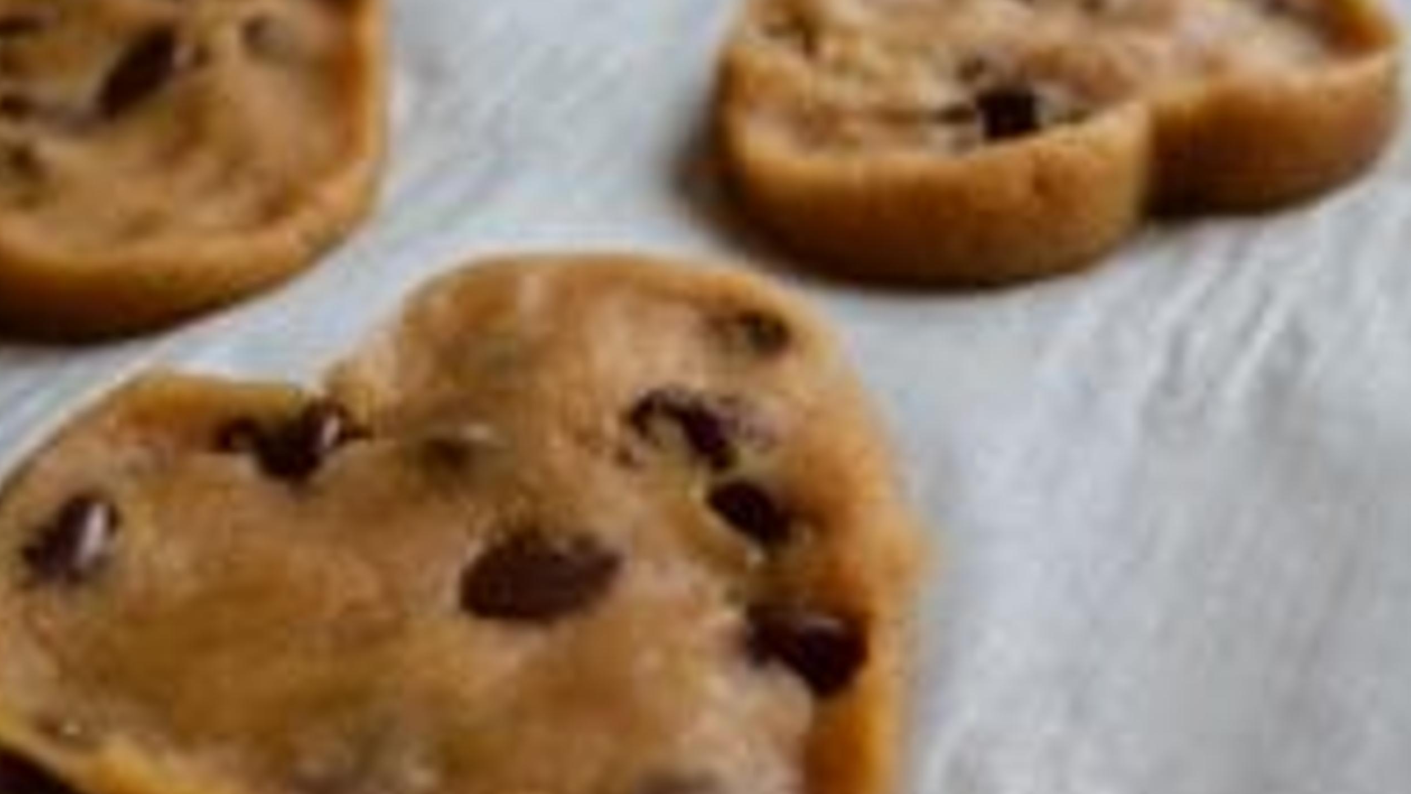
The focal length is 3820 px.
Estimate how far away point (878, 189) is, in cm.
27.6
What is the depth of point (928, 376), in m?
0.27
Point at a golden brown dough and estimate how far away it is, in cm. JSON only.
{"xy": [486, 644], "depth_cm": 22.8}
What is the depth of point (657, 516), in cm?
23.9
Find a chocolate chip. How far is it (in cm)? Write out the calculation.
Location: (538, 577)
Edge pixels: (458, 590), (621, 562)
Span in pixels = √((621 - 458)² + (590 - 562)²) = 165 px
True span ≈ 1.0 cm
Depth = focal length × true span / span in pixels = 3820 × 1.0 / 165 = 23.2 cm
